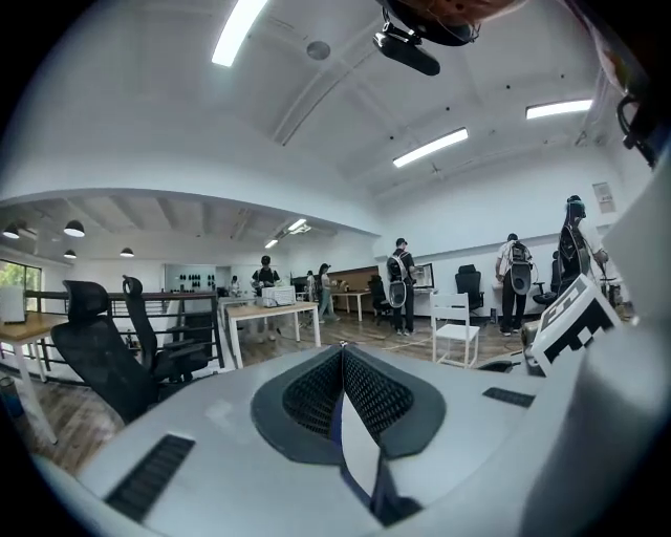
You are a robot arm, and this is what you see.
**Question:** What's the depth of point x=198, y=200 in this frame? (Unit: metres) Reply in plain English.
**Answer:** Measured from the camera, point x=198, y=200 is 1.43 meters away.

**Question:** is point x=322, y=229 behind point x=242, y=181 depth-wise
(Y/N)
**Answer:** Y.

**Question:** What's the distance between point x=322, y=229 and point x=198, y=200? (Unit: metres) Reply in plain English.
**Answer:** The distance from point x=322, y=229 to point x=198, y=200 is 3.44 meters.

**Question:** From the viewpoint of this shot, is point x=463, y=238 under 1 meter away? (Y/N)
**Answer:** N.

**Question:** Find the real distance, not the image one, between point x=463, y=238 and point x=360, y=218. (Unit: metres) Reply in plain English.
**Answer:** The 3D distance between point x=463, y=238 and point x=360, y=218 comes to 2.10 meters.

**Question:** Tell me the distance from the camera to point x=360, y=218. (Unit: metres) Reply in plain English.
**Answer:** The distance between the camera and point x=360, y=218 comes out to 3.17 meters.

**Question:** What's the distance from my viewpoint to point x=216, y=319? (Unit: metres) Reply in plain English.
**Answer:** From the lens, point x=216, y=319 is about 1.47 meters away.

